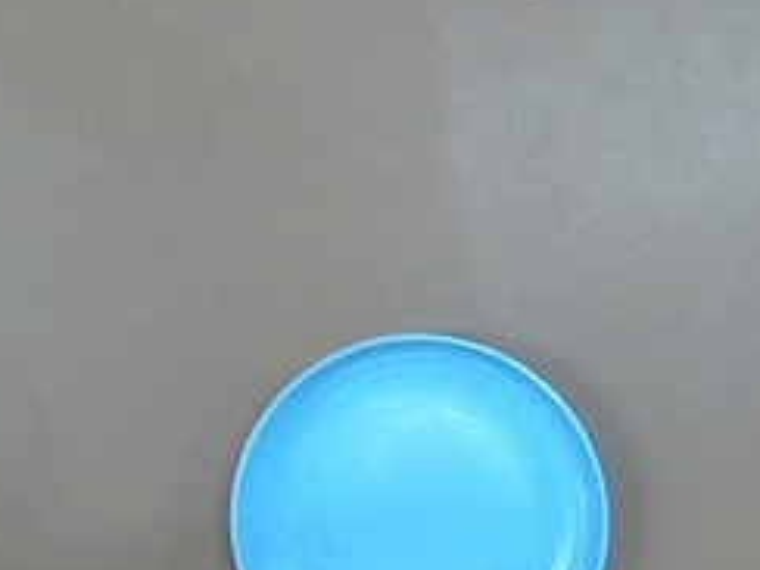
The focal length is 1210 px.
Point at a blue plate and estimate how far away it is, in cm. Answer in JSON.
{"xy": [422, 518], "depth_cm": 63.7}
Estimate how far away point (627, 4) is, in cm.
60.9
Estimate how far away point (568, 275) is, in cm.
62.8
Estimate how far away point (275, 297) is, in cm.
63.3
